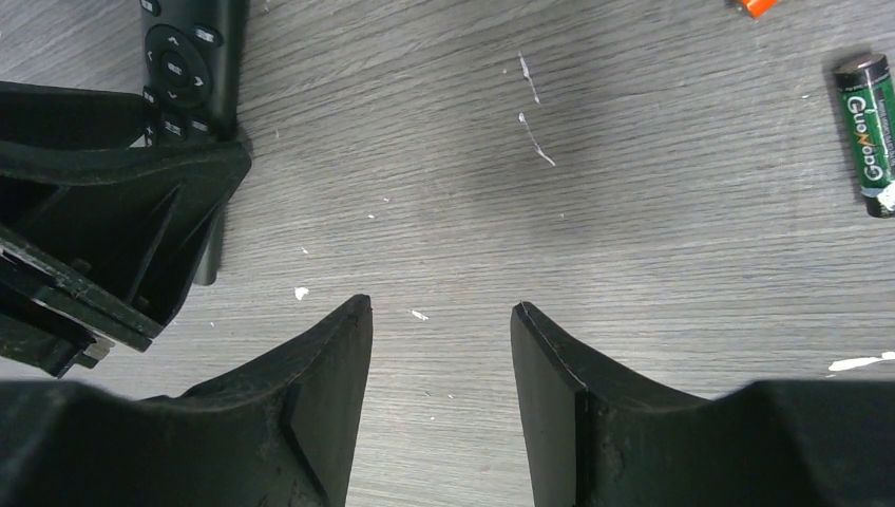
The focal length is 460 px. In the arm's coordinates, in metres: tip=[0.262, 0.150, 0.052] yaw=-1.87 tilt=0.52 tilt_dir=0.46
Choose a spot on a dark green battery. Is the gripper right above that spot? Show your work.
Dark green battery: at (862, 74)
Going straight down, the gripper lands at: (480, 250)
Gap right in the image ≈ 0.099 m
Gap up in the image ≈ 0.072 m
Image right, in the arm's axes = (cos(yaw), sin(yaw)) = (cos(-1.87), sin(-1.87)) = (-0.295, -0.956)
Image up, in the arm's axes = (-sin(yaw), cos(yaw)) = (0.956, -0.295)
Move = gap right · image right + gap up · image up = 0.099 · (-0.295, -0.956) + 0.072 · (0.956, -0.295) = (0.040, -0.116) m
Goal = tip + move = (0.262, 0.150) + (0.040, -0.116) = (0.302, 0.034) m
Length of the move = √(0.040² + (-0.116)²) = 0.123 m
Lined up (within 0.02 m)? 0.123 ≥ 0.02, so no
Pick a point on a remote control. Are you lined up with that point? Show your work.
Remote control: at (194, 29)
Going straight down, the gripper lands at: (480, 250)
Gap right in the image ≈ -0.101 m
Gap up in the image ≈ 0.079 m
Image right, in the arm's axes = (cos(yaw), sin(yaw)) = (cos(-1.87), sin(-1.87)) = (-0.295, -0.956)
Image up, in the arm's axes = (-sin(yaw), cos(yaw)) = (0.956, -0.295)
Move = gap right · image right + gap up · image up = -0.101 · (-0.295, -0.956) + 0.079 · (0.956, -0.295) = (0.105, 0.073) m
Goal = tip + move = (0.262, 0.150) + (0.105, 0.073) = (0.367, 0.223) m
Length of the move = √(0.105² + 0.073²) = 0.128 m
Lined up (within 0.02 m)? 0.128 ≥ 0.02, so no
